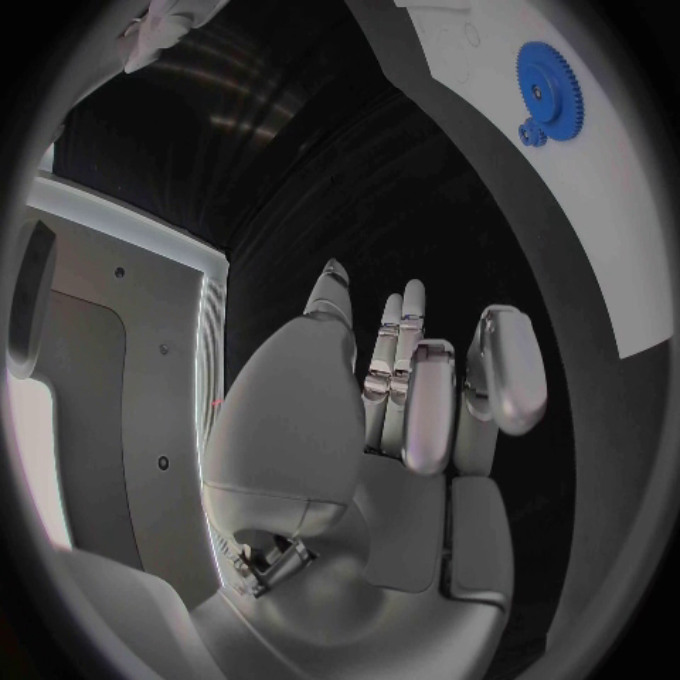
**What's the z-distance of pixel (492, 216) from the camera? Measure in mm.**
364 millimeters

**Is the gap between the camera and pixel (353, 162) smaller than 300 millimeters?**
nope

**How much distance lies between pixel (371, 203) and pixel (261, 186), point to point? Measure in mm.**
896 millimeters

**Estimate the camera's range to pixel (293, 167). Measure in mm.**
954 millimeters

**I need the actual distance from pixel (293, 167) to pixel (492, 216), not the on-screen one. Measure in mm.**
1057 millimeters

**Depth of pixel (214, 203) from the viewer? Measure in mm.**
1061 millimeters

**Looking at this photo, what's the depth of pixel (371, 203)? Measure in mm.**
598 millimeters

